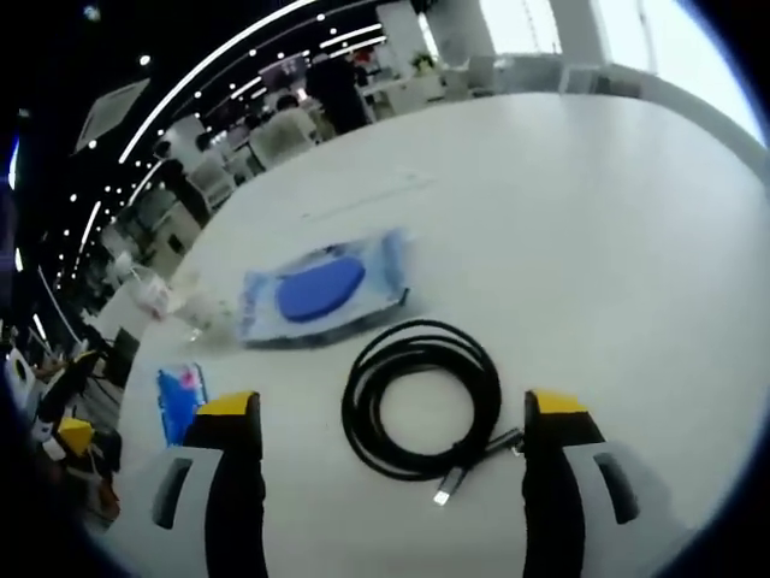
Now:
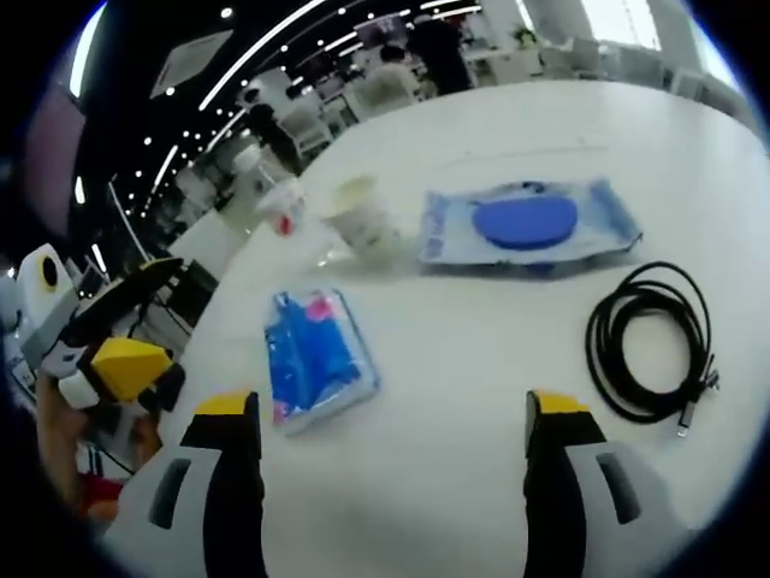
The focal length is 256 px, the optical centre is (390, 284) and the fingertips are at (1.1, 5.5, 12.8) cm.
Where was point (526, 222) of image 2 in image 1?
[312, 292]
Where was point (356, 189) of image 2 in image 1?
[190, 283]
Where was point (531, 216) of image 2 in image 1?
[317, 284]
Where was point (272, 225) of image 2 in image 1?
[149, 315]
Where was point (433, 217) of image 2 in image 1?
[246, 298]
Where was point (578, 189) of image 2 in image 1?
[372, 244]
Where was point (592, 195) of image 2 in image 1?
[382, 248]
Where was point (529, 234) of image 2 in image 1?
[311, 305]
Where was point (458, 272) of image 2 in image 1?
[265, 346]
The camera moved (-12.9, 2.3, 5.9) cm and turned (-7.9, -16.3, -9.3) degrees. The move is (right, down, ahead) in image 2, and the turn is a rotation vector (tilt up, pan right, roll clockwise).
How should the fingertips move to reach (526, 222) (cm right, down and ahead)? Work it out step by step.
Match in image 1: (312, 292)
Lens distortion: too large to triangulate
Estimated depth: about 20.6 cm
Right of the camera: about 12.5 cm
Down from the camera: about -5.7 cm
From the fingertips = (right, down, depth) - fingertips = (12.5, -5.7, 20.6) - (1.1, 5.5, 12.8) = (11.4, -11.2, 7.8) cm
Between the fingers? no
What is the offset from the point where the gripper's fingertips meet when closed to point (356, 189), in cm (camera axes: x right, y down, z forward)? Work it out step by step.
Match in image 1: (190, 283)
Lens distortion: too large to triangulate
Estimated depth: about 23.6 cm
Right of the camera: about -3.3 cm
Down from the camera: about -9.2 cm
From the fingertips = (right, down, depth) - fingertips = (-3.3, -9.2, 23.6) - (1.1, 5.5, 12.8) = (-4.4, -14.7, 10.8) cm
Between the fingers? no
